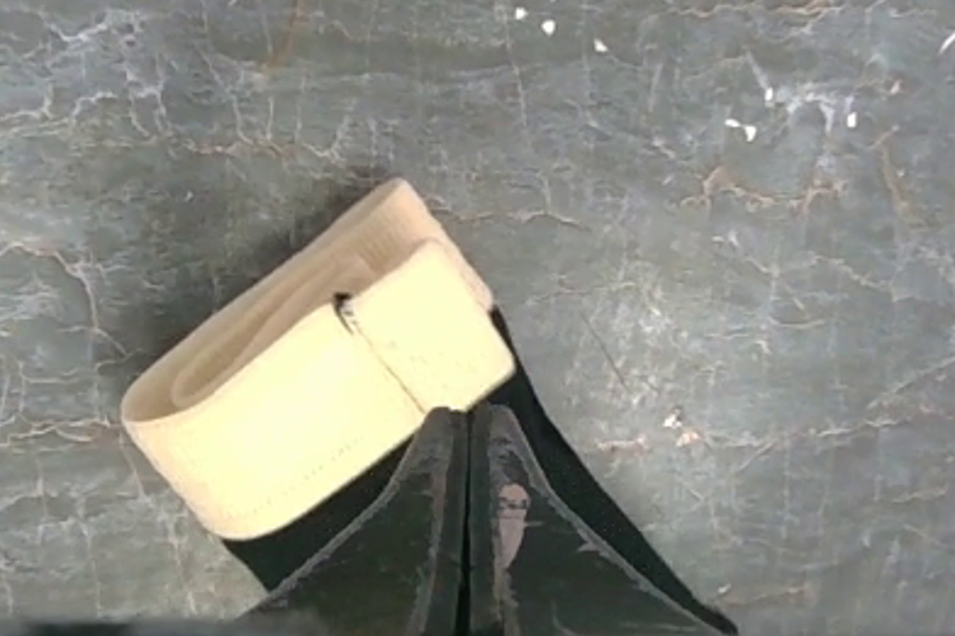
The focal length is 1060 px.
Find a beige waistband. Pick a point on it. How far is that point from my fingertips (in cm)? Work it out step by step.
Where the fingertips would meet: at (470, 432), depth ≈ 14.9 cm
Beige waistband: at (356, 344), depth ≈ 19.2 cm
Ahead = object depth - fingertip depth = 19.2 - 14.9 = 4.3 cm
Right of the fingertips ≈ -2.1 cm
Down from the fingertips ≈ -1.0 cm
Total distance = sqrt(ahead^2 + right^2 + down^2) = sqrt(4.3^2 + (-2.1)^2 + (-1.0)^2) = 4.9 cm
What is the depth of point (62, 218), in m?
0.200
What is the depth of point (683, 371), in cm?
26.7
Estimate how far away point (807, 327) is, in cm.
28.0
